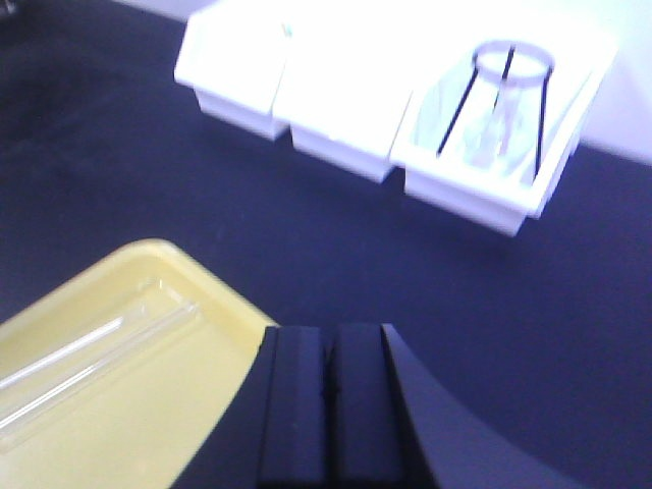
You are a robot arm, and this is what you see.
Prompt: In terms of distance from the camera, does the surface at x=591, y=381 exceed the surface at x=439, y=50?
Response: no

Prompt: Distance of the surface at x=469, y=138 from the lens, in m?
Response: 0.57

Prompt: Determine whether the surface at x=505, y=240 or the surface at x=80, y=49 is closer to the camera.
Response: surface at x=505, y=240

